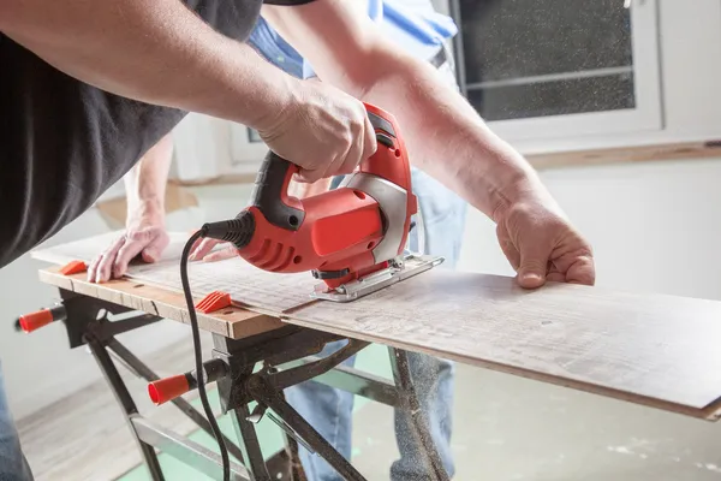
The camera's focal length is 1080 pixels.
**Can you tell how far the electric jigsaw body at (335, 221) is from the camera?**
It's roughly 4 feet from the lens.

